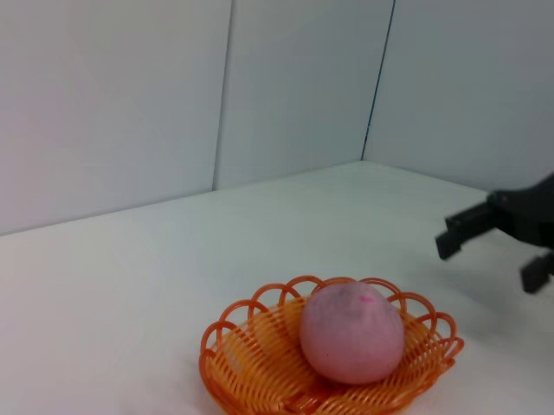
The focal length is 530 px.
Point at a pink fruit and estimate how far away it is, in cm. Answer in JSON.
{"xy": [351, 328], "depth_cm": 30.3}
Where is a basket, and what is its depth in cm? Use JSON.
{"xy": [256, 372], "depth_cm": 30.7}
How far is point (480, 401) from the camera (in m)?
0.33
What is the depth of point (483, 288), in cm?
48.4
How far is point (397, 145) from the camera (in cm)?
89.5
